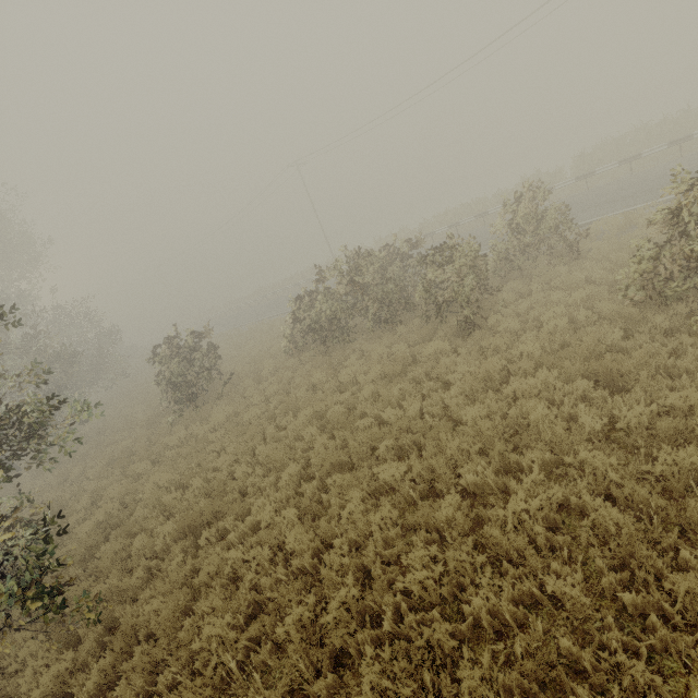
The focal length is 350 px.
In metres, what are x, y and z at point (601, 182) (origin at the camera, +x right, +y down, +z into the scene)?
(15.10, -9.95, 20.88)

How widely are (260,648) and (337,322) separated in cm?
1035

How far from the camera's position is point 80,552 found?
855 centimetres

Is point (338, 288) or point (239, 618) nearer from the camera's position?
point (239, 618)

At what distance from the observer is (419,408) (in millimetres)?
8156

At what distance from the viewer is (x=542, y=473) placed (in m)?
5.05

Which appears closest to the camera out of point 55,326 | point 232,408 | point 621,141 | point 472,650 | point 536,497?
point 472,650

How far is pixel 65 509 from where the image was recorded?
1221 cm

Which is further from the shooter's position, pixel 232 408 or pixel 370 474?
pixel 232 408

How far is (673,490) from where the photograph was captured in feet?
14.8

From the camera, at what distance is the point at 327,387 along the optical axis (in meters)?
11.6

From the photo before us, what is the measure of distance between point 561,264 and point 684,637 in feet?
33.6

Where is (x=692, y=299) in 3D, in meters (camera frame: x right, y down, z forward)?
(7.21, -1.04, 7.34)

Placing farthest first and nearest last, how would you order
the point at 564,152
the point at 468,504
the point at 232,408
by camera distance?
the point at 564,152, the point at 232,408, the point at 468,504

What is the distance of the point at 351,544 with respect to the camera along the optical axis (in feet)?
19.2

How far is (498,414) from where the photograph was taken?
683cm

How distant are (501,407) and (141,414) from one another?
19304 millimetres

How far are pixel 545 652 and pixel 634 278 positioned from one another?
726 cm

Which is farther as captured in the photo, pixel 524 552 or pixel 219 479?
pixel 219 479

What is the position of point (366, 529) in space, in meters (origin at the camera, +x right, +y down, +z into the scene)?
(0.30, 2.99, 5.79)

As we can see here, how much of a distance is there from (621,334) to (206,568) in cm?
927
